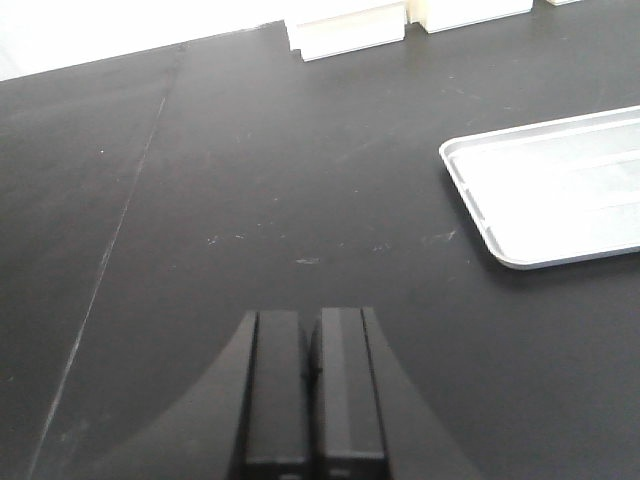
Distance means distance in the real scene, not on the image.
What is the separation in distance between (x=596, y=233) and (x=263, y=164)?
0.263m

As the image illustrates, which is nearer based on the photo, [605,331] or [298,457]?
[298,457]

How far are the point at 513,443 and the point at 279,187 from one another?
254mm

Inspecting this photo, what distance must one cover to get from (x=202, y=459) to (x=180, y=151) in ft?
1.491

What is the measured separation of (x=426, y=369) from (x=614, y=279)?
0.117 metres

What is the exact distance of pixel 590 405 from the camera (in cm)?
22.0

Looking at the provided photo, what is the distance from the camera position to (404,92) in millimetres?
499

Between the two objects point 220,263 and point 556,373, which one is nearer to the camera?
point 556,373

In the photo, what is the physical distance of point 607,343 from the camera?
0.241 meters

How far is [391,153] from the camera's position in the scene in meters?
0.413

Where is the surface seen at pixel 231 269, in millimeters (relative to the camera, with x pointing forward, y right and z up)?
(337, -55, -35)

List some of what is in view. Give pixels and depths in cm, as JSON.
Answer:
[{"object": "silver tray", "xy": [559, 190], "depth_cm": 33.2}]

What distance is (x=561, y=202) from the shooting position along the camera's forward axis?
32.2cm

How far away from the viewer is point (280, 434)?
0.256ft

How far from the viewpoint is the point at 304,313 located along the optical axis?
0.968ft

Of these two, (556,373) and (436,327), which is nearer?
(556,373)

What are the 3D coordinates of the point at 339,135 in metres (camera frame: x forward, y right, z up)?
(0.456, 0.025, 0.077)

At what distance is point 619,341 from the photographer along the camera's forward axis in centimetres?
24.1
